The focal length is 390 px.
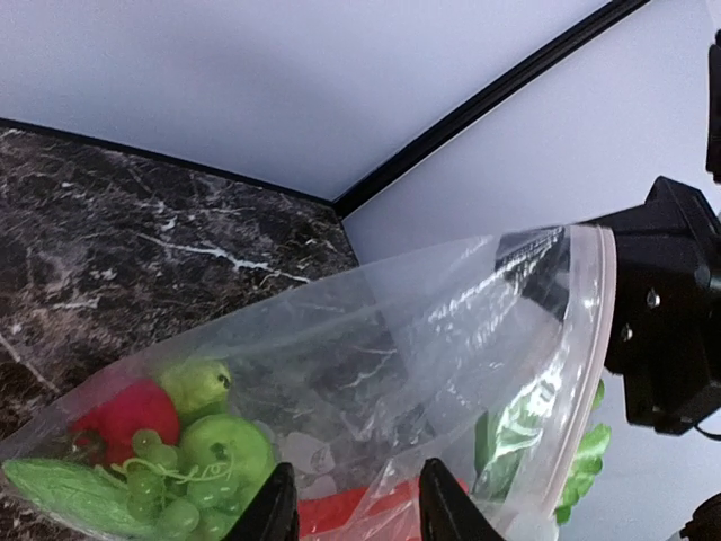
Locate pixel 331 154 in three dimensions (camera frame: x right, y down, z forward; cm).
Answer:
(-3.2, -20.1, 64.4)

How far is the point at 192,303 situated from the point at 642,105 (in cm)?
73.5

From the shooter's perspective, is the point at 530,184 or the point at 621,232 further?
the point at 530,184

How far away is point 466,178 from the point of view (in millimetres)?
671

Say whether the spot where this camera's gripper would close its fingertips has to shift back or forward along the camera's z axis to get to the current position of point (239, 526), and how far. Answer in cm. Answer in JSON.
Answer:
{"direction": "back", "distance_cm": 3.1}

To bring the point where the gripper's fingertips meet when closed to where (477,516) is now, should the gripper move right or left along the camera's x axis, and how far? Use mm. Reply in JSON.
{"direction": "right", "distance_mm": 22}

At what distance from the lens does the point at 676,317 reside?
0.106 meters

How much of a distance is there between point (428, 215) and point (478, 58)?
30.4 cm

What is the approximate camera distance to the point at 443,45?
49.8cm

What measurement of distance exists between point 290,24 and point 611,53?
563 millimetres

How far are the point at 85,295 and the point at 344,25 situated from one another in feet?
1.360

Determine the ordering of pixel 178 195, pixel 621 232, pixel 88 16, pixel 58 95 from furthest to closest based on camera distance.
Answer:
pixel 178 195 → pixel 58 95 → pixel 88 16 → pixel 621 232

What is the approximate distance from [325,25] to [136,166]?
282mm

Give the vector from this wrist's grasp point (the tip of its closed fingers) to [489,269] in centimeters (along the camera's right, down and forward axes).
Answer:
(5.2, -5.5, 5.2)

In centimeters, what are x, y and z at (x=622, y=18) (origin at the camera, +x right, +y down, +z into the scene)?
(50.5, -47.1, 48.5)

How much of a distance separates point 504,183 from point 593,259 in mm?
567

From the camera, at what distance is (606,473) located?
0.482 metres

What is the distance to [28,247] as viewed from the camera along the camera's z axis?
25.6 centimetres

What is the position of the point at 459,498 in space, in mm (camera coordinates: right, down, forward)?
(23, 48, 70)

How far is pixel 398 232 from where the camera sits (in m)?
0.749

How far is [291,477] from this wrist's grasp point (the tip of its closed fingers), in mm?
19

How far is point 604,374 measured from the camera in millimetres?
509

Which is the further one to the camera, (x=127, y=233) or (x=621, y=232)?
(x=127, y=233)

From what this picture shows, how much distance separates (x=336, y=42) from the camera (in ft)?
1.413

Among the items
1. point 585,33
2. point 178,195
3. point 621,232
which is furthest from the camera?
point 585,33

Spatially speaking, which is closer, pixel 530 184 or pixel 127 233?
pixel 127 233

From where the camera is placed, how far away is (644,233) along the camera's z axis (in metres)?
0.116
